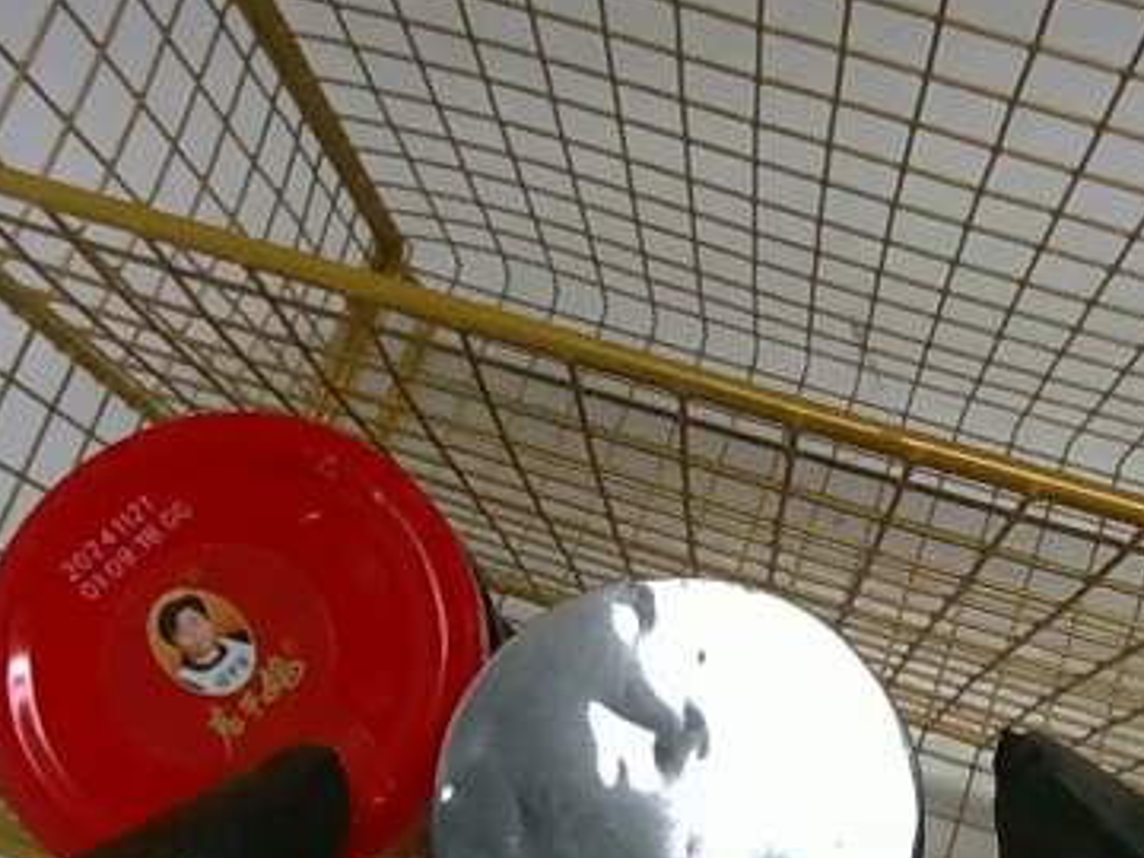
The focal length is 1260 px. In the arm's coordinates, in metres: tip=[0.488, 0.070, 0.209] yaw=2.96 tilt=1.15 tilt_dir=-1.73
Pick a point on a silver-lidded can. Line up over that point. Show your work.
Silver-lidded can: pixel (681, 808)
Where the gripper would land: (667, 765)
Offset right in the image ≈ 0.002 m
Offset up in the image ≈ -0.006 m
Image right, in the arm's axes = (cos(yaw), sin(yaw)) = (cos(2.96), sin(2.96)) = (-0.984, 0.181)
Image up, in the arm's axes = (-sin(yaw), cos(yaw)) = (-0.181, -0.984)
Move = offset right × image right + offset up × image up = 0.002 × (-0.984, 0.181) + (-0.006) × (-0.181, -0.984) = (-0.001, 0.006) m
Target = tip + move = (0.488, 0.070) + (-0.001, 0.006) = (0.487, 0.076) m
Length of the move = √((-0.001)² + 0.006²) = 0.006 m
Lined up before moving (within 0.02 m)? 0.006 < 0.02, so yes
